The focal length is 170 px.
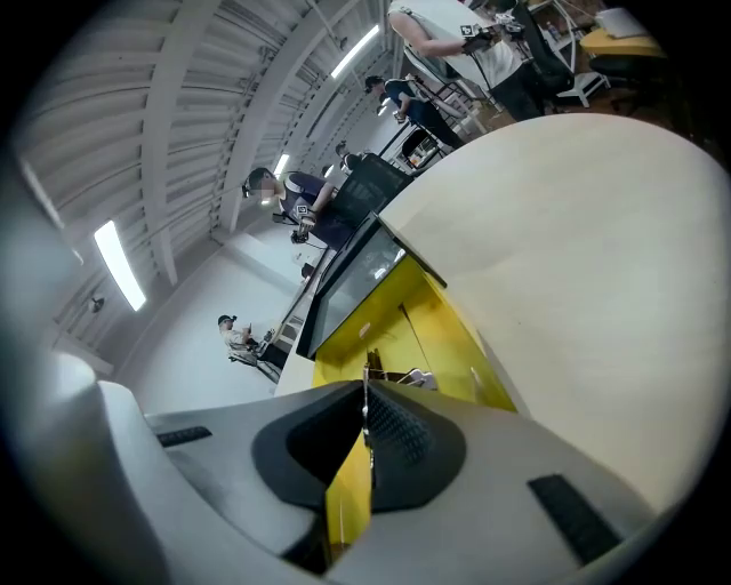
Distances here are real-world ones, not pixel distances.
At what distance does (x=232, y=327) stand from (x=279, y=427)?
2.787 m

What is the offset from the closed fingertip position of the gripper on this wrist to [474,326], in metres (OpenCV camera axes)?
(0.095, -0.024, 0.015)

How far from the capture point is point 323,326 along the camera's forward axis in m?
0.265

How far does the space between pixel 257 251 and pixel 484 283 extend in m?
3.783

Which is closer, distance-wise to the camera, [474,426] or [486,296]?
[474,426]

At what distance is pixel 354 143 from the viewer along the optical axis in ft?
9.287

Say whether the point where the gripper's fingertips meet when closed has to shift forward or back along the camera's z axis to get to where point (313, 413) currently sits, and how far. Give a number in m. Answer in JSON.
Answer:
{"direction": "back", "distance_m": 0.046}

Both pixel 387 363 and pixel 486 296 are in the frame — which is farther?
pixel 387 363

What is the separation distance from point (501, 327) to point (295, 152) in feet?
14.057

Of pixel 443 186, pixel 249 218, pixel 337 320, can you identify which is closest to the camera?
pixel 337 320

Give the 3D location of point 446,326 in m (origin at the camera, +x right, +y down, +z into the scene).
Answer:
(0.077, 0.034, 0.150)

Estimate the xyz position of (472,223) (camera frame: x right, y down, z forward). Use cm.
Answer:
(13.1, -8.0, 18.1)

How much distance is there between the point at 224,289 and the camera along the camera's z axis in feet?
8.085

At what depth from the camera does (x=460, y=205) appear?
0.219m

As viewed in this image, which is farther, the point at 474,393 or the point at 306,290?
the point at 306,290

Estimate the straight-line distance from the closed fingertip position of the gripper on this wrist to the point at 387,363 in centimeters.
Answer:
9.1

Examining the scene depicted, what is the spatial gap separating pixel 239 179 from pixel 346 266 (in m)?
3.158

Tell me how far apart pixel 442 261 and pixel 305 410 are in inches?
7.86

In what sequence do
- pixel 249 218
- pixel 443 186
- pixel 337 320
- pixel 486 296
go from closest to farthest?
pixel 486 296
pixel 337 320
pixel 443 186
pixel 249 218

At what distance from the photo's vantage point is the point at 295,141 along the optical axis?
265.9 centimetres

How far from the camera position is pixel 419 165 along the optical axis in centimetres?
199.2

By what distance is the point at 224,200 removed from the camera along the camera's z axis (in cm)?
234.8

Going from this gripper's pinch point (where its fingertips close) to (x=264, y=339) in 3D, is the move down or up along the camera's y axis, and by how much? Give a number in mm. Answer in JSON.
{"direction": "down", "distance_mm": 646}

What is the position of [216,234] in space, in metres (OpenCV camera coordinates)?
(-2.833, -1.054, 2.636)

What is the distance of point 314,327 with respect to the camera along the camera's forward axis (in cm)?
28.2

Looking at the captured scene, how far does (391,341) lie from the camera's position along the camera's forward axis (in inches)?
7.86

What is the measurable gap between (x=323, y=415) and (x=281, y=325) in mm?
2257
